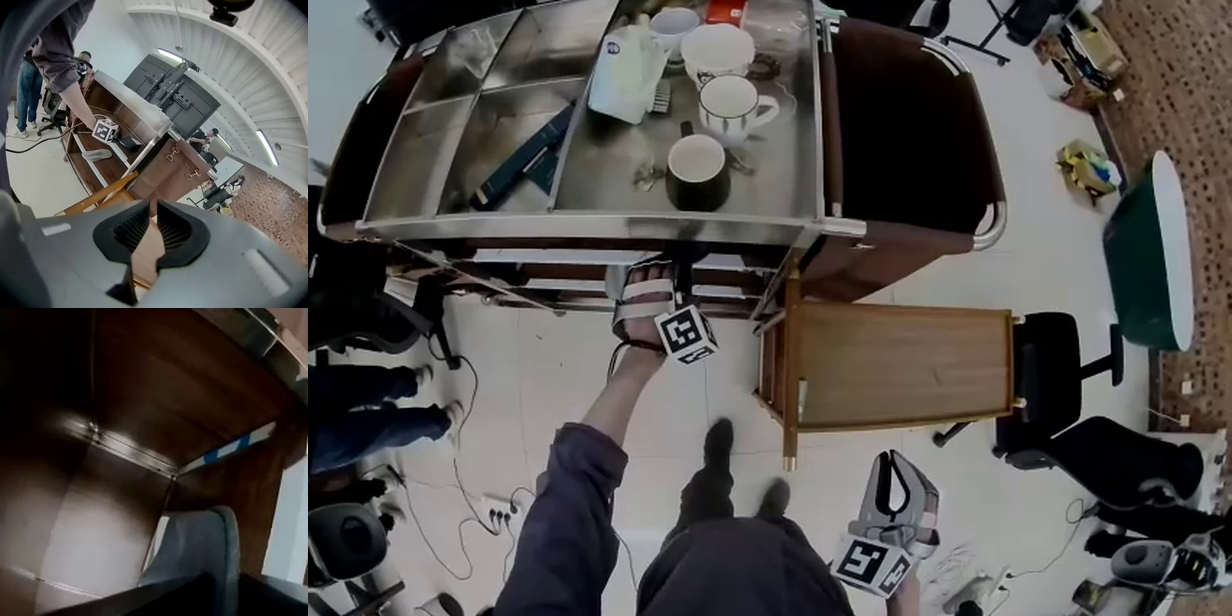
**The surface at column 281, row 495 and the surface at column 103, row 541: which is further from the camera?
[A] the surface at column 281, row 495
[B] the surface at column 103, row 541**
[B] the surface at column 103, row 541

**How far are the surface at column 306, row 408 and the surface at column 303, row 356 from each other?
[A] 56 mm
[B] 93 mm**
[A] 56 mm

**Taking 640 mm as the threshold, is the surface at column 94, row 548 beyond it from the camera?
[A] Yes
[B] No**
[B] No

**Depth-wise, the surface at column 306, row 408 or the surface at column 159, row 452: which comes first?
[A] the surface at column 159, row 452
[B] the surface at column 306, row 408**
[B] the surface at column 306, row 408

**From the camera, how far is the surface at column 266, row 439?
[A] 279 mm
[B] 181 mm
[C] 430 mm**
[B] 181 mm

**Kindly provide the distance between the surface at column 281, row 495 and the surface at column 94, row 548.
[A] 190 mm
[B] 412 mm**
[B] 412 mm

